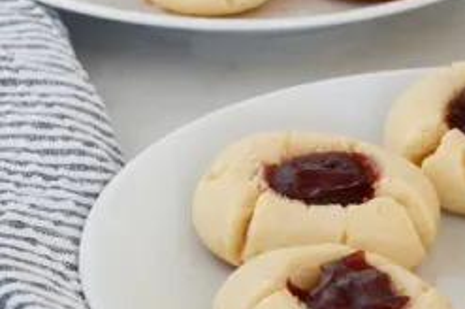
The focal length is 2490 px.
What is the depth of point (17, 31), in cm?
60.6
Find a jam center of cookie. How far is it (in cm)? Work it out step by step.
Location: (352, 291)
Endpoints: (288, 285), (409, 298)
Span in the image = √((409 - 288)² + (298 - 285)²) = 122 px
True span ≈ 2.4 cm
Depth = focal length × true span / span in the image = 2490 × 2.4 / 122 = 49.0 cm
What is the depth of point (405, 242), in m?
0.526
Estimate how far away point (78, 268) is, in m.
0.523
